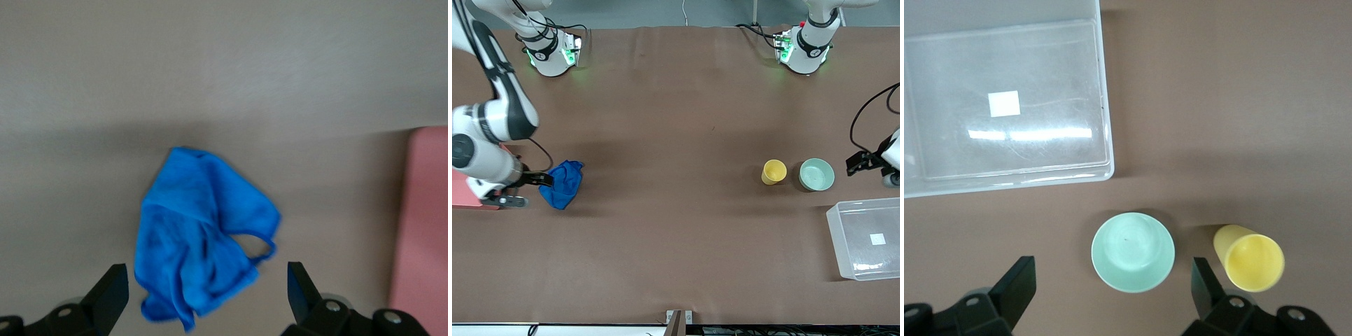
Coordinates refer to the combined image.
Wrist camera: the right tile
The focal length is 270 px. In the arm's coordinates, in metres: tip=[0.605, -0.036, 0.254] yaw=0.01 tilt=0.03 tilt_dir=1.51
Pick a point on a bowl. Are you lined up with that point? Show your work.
Bowl: at (1133, 250)
Going straight down, the gripper lands at: (1123, 201)
Gap right in the image ≈ 0.013 m
Gap up in the image ≈ -0.080 m
Image right, in the arm's axes = (cos(yaw), sin(yaw)) = (cos(0.01), sin(0.01)) = (1.000, 0.010)
Image up, in the arm's axes = (-sin(yaw), cos(yaw)) = (-0.010, 1.000)
Move = gap right × image right + gap up × image up = 0.013 × (1.000, 0.010) + (-0.080) × (-0.010, 1.000) = (0.014, -0.080) m
New position = tip + move = (0.605, -0.036) + (0.014, -0.080) = (0.619, -0.116) m
Length of the move = √(0.014² + (-0.080)²) = 0.081 m
Lined up (within 0.02 m)? 0.081 ≥ 0.02, so no
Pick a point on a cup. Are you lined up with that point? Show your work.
Cup: at (1248, 261)
Going straight down, the gripper lands at: (1123, 201)
Gap right in the image ≈ 0.186 m
Gap up in the image ≈ -0.090 m
Image right, in the arm's axes = (cos(yaw), sin(yaw)) = (cos(0.01), sin(0.01)) = (1.000, 0.010)
Image up, in the arm's axes = (-sin(yaw), cos(yaw)) = (-0.010, 1.000)
Move = gap right × image right + gap up × image up = 0.186 × (1.000, 0.010) + (-0.090) × (-0.010, 1.000) = (0.187, -0.088) m
New position = tip + move = (0.605, -0.036) + (0.187, -0.088) = (0.792, -0.124) m
Length of the move = √(0.187² + (-0.088)²) = 0.207 m
Lined up (within 0.02 m)? 0.207 ≥ 0.02, so no
